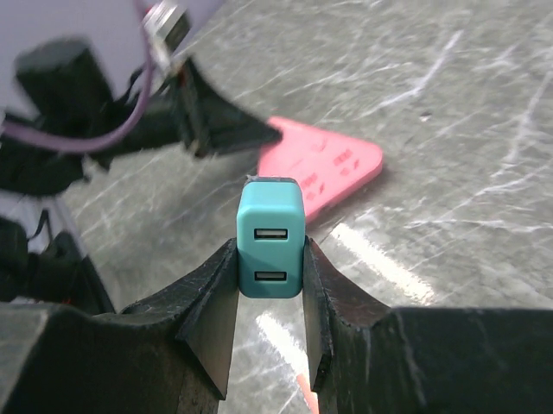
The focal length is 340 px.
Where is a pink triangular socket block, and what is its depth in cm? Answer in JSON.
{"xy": [331, 164], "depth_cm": 34.7}
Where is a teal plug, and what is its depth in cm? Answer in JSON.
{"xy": [271, 215], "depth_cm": 12.5}
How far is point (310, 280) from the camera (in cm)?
10.7
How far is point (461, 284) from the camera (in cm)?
28.3
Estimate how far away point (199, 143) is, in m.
0.335
